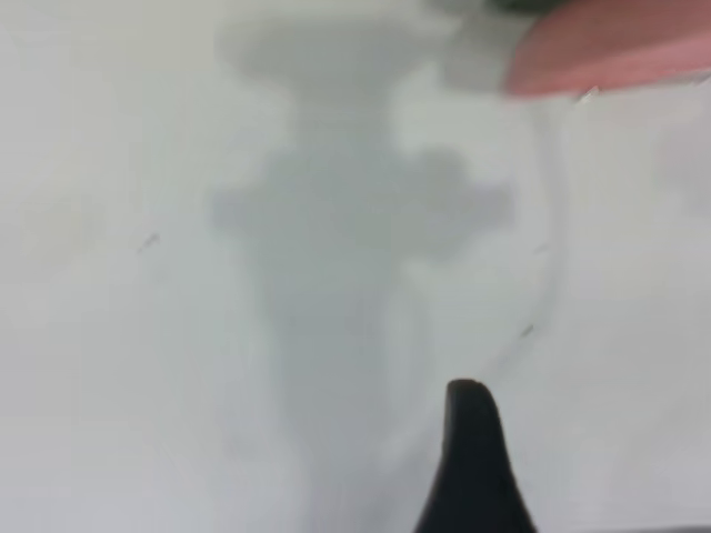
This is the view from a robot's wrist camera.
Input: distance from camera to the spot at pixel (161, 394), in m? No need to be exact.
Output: around 0.41 meters
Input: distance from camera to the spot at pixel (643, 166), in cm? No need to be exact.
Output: around 37 centimeters
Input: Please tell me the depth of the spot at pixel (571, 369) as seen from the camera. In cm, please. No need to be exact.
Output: around 40 centimeters
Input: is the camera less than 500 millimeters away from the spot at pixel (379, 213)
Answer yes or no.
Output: yes
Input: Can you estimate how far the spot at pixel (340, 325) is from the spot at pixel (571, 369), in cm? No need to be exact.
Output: around 14 centimeters
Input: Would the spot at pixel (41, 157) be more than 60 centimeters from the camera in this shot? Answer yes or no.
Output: no
